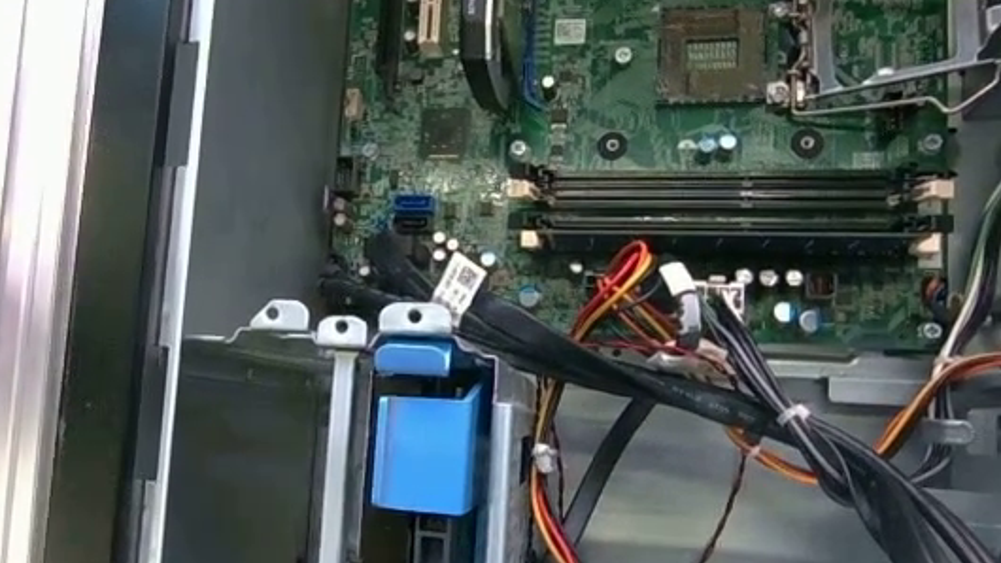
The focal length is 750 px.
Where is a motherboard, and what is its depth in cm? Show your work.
Location: (701, 70)
Endpoints: (342, 119), (952, 119)
Size in the image = 952 − 342 = 610 px
Actual size ≈ 24.3 cm
Depth = focal length × actual size ÷ size in the image = 750 × 24.3 ÷ 610 = 29.9 cm
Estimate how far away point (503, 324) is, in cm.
24.1
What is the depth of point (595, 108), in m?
0.313
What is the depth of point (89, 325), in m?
0.177
